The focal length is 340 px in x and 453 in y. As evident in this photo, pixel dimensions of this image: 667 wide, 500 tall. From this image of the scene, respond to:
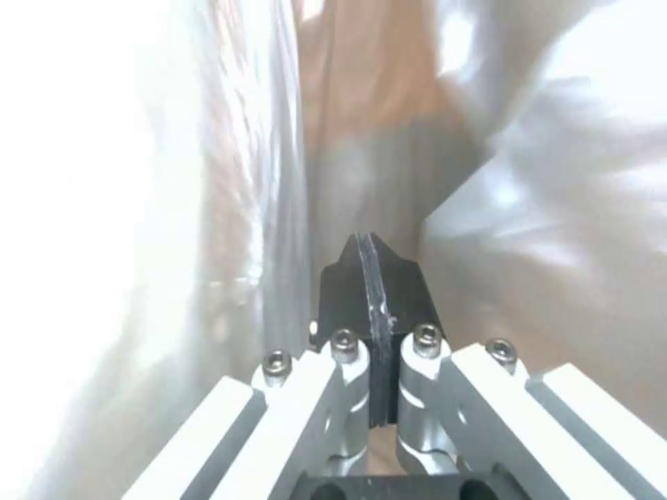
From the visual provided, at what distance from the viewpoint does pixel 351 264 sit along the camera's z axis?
0.413ft

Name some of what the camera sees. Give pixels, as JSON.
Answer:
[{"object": "bag", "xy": [229, 173]}]

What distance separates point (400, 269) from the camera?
121mm
